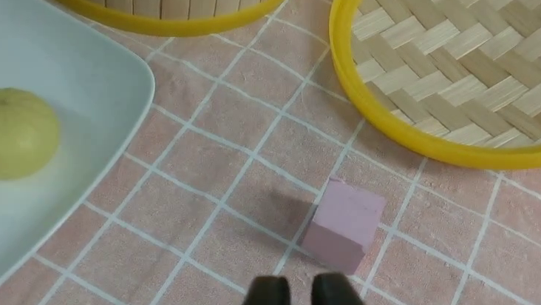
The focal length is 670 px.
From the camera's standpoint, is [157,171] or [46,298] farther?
[157,171]

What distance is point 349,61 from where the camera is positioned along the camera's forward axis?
47.0 centimetres

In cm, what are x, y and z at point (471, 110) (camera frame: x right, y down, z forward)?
(13.6, -2.8, 45.2)

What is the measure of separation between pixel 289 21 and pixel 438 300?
0.231 meters

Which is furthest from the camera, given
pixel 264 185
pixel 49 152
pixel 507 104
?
pixel 507 104

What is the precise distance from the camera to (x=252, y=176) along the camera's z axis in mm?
415

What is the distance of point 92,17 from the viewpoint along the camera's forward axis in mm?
467

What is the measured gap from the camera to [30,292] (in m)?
0.353

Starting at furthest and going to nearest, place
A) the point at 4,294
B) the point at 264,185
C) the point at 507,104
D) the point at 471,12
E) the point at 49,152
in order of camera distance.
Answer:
the point at 471,12 > the point at 507,104 > the point at 264,185 > the point at 49,152 > the point at 4,294

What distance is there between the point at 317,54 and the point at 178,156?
13.5cm

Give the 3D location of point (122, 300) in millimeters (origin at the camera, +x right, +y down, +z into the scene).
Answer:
(-79, 79, 358)

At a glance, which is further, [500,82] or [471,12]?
[471,12]

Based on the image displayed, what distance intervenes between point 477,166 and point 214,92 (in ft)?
0.580

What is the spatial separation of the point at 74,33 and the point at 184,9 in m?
0.075

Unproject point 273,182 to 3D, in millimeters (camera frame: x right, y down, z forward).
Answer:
(2, 19, 414)

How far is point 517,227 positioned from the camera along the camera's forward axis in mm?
424

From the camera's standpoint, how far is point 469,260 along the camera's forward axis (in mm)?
403

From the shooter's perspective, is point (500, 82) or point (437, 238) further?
point (500, 82)

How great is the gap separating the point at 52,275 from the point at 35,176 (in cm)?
6.3

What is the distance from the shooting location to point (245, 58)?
18.48 inches

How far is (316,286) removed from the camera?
4.28 inches

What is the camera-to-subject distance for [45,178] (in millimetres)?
390

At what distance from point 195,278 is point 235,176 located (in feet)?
0.236
